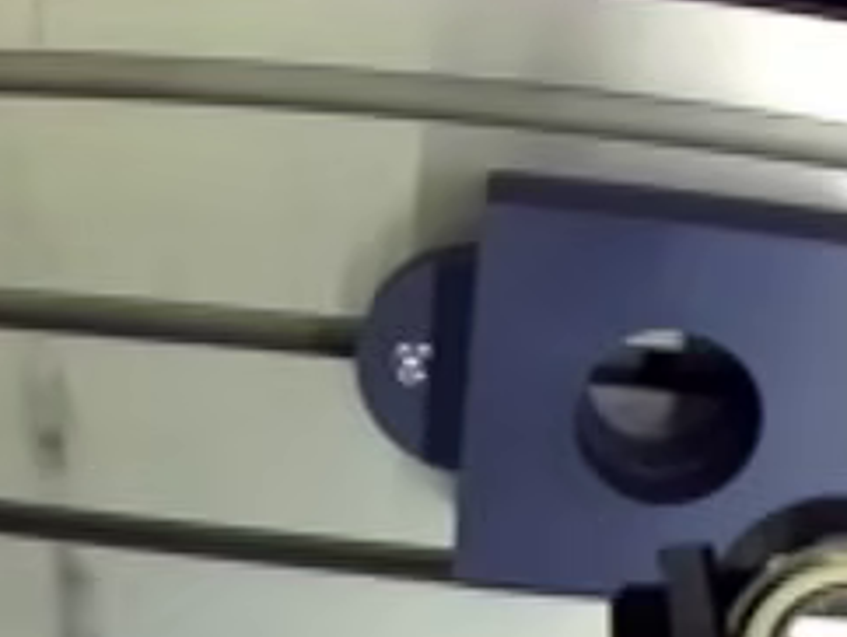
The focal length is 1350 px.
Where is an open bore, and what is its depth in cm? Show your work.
Location: (670, 421)
Endpoints: (575, 418), (757, 418)
Apparent size = 757 - 575 = 182 px
Real size ≈ 3.4 cm
Depth = focal length × real size / apparent size = 1350 × 3.4 / 182 = 25.2 cm
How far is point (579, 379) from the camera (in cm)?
24.3
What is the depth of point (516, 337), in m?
0.239
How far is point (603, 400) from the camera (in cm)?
26.3
